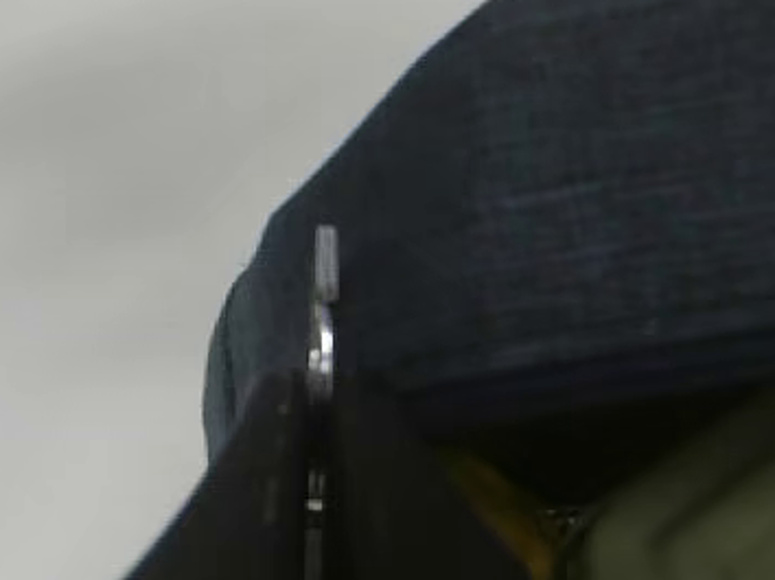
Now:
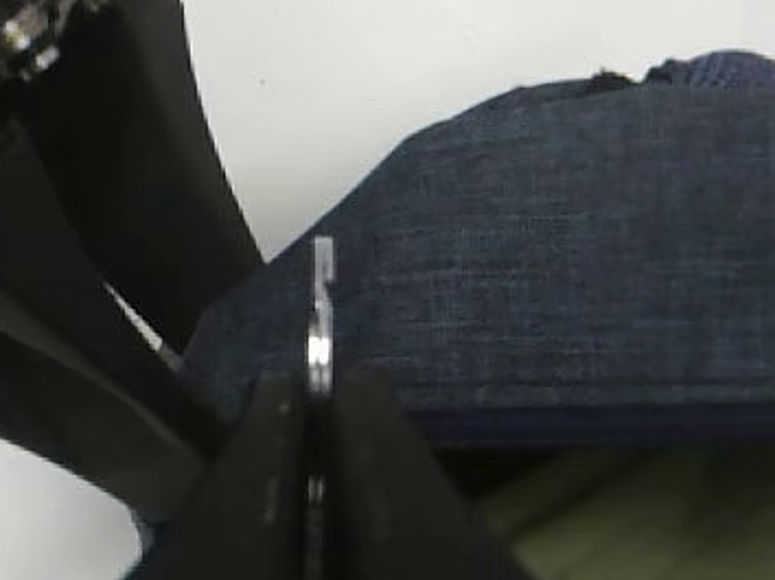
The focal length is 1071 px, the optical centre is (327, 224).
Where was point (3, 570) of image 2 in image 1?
[74, 508]
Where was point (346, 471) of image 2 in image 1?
on the gripper
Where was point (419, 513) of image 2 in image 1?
on the gripper
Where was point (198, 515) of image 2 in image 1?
on the gripper
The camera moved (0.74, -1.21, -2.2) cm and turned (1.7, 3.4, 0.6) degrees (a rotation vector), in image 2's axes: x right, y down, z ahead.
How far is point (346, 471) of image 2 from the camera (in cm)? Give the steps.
In image 1: it moves with the camera, so can't triangulate
Depth by eye ≈ 9.5 cm
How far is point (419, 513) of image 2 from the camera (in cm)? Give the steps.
In image 1: it moves with the camera, so can't triangulate
Depth by eye ≈ 8.8 cm
